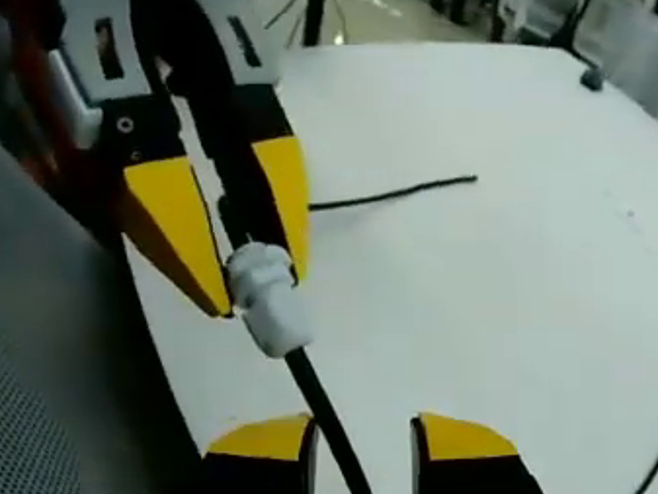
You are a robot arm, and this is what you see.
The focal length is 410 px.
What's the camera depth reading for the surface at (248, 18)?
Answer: around 145 millimetres
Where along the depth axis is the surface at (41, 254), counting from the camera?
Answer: around 241 millimetres
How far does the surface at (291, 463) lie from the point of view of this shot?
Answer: around 80 millimetres
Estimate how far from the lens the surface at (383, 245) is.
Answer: around 370 millimetres
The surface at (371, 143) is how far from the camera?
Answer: around 473 millimetres
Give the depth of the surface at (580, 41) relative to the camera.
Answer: around 1968 millimetres
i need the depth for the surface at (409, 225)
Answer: around 391 millimetres
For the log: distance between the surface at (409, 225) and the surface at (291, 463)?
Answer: around 330 millimetres
